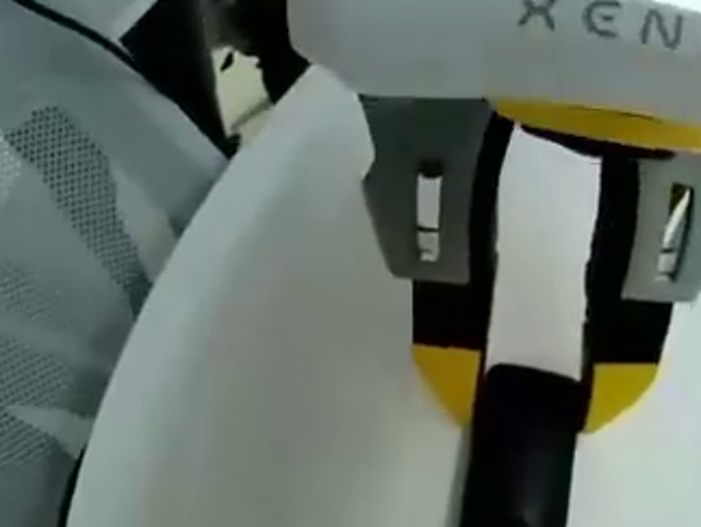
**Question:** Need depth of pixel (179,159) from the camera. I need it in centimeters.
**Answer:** 26.0 centimeters

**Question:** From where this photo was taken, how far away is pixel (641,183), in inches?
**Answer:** 3.5 inches

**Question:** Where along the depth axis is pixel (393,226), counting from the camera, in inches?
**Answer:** 4.6 inches

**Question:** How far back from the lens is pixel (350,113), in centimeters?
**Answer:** 27.8 centimeters

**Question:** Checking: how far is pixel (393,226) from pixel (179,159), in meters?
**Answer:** 0.192 meters

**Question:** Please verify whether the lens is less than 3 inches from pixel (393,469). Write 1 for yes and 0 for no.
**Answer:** 0

